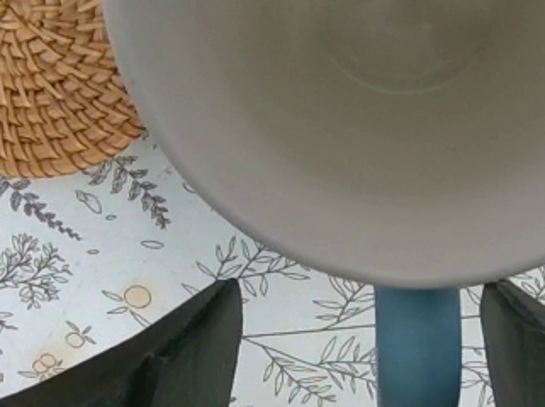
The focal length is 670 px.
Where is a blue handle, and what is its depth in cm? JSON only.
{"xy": [420, 350], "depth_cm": 10.1}
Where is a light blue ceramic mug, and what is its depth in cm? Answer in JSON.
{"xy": [423, 34], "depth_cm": 16.2}
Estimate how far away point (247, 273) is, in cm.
21.0
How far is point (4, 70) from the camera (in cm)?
18.8
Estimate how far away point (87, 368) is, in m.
0.094
